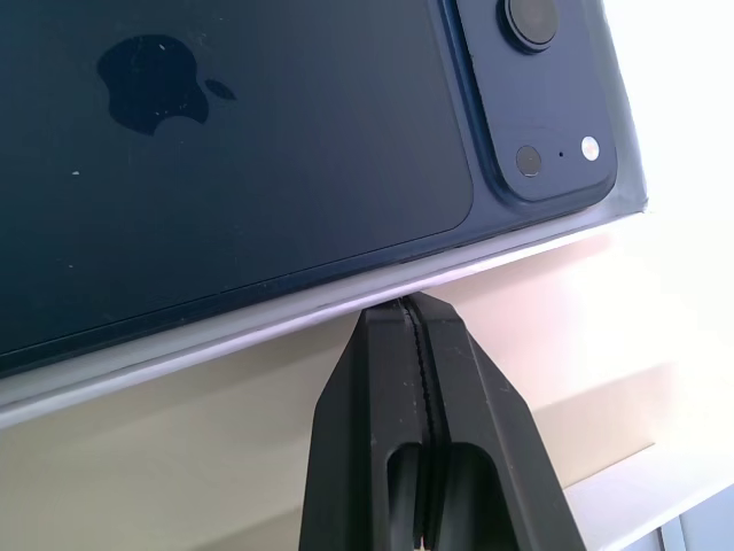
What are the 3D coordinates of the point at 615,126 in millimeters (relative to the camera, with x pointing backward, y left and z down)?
(-117, -66, -39)

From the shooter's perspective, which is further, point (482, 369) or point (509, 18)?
point (509, 18)

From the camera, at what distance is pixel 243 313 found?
8.1 cm

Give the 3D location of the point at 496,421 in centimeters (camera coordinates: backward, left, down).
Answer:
(-6.1, -1.8, 2.0)

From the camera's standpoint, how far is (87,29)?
2.81 inches

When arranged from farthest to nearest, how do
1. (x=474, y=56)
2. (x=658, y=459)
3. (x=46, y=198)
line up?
(x=658, y=459)
(x=474, y=56)
(x=46, y=198)

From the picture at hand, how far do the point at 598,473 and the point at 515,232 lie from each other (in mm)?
85

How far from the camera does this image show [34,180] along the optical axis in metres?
0.068

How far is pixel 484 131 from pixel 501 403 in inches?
2.23

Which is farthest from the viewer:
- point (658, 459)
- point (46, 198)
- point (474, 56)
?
point (658, 459)

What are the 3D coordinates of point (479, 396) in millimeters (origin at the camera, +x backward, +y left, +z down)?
(-63, -17, 17)

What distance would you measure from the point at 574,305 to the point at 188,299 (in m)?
0.109

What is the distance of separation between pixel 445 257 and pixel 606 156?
50 mm

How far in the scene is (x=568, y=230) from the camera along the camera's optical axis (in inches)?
4.26

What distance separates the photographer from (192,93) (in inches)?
2.97

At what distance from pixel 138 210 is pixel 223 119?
0.021m

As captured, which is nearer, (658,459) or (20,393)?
(20,393)

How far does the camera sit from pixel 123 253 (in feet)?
0.231

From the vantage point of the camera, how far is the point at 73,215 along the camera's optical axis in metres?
0.069

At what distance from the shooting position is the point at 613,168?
108mm

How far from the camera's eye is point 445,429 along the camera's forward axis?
0.059 m
